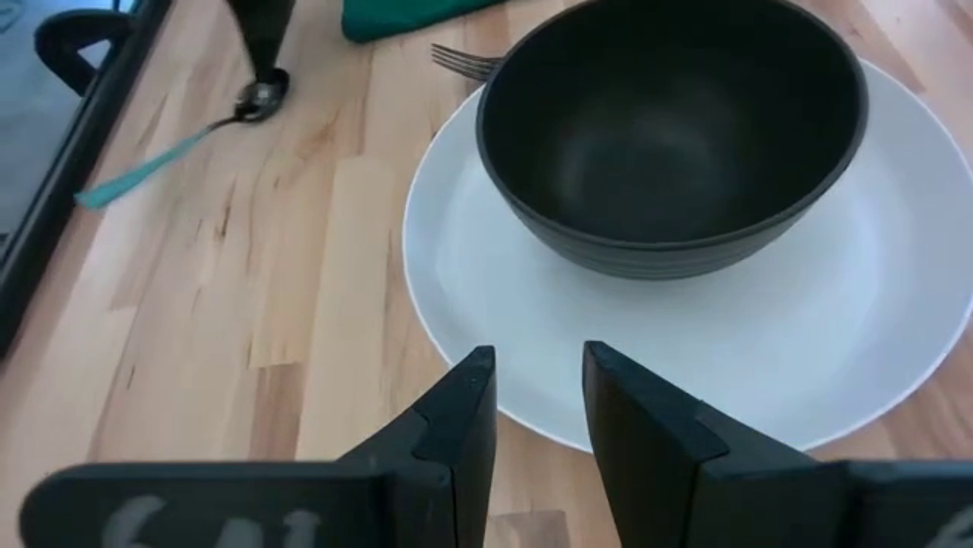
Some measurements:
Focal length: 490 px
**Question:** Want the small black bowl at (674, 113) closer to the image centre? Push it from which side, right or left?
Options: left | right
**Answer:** right

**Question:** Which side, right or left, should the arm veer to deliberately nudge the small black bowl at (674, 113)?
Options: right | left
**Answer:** right

